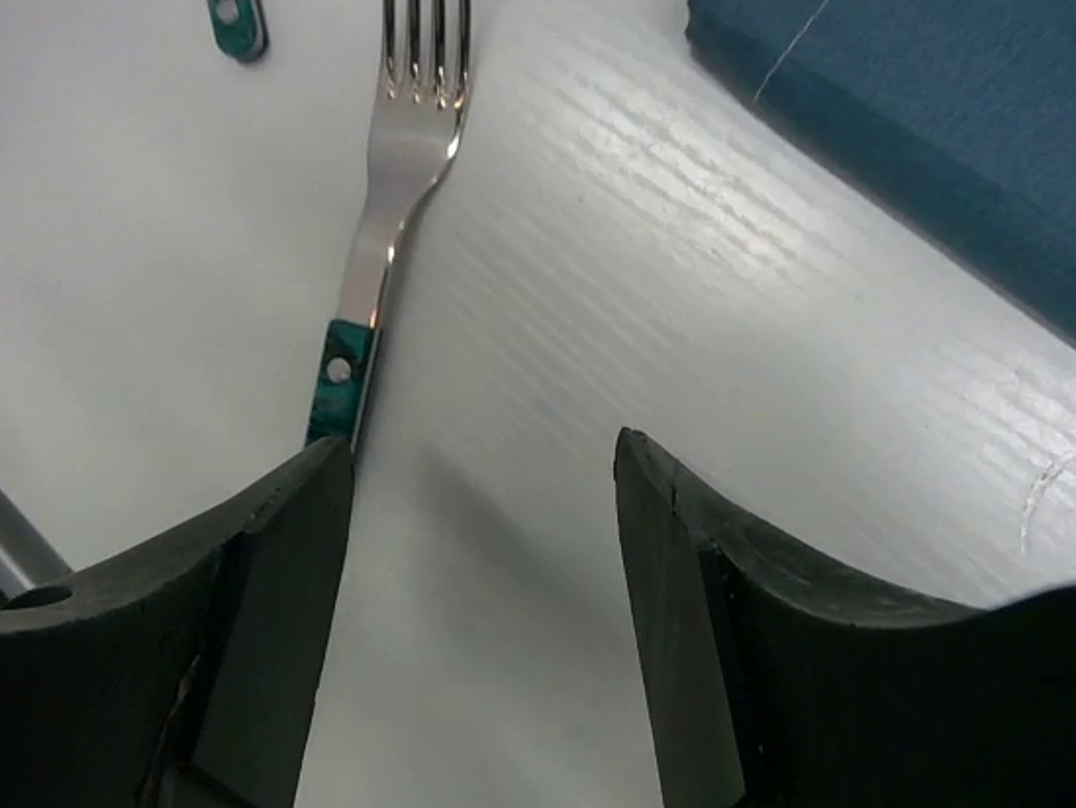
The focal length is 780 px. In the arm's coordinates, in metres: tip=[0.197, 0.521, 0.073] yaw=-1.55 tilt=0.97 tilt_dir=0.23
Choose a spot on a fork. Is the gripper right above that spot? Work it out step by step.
Fork: at (392, 210)
Where the gripper would land: (535, 443)
Offset right in the picture ≈ -0.034 m
Offset up in the picture ≈ 0.058 m
Picture right, in the arm's axes = (cos(yaw), sin(yaw)) = (cos(-1.55), sin(-1.55)) = (0.021, -1.000)
Picture up, in the arm's axes = (-sin(yaw), cos(yaw)) = (1.000, 0.021)
Move = offset right × picture right + offset up × picture up = -0.034 × (0.021, -1.000) + 0.058 × (1.000, 0.021) = (0.057, 0.035) m
Target = tip + move = (0.197, 0.521) + (0.057, 0.035) = (0.254, 0.556) m
Distance to move = √(0.057² + 0.035²) = 0.067 m
Lined up (within 0.02 m)? 0.067 ≥ 0.02, so no
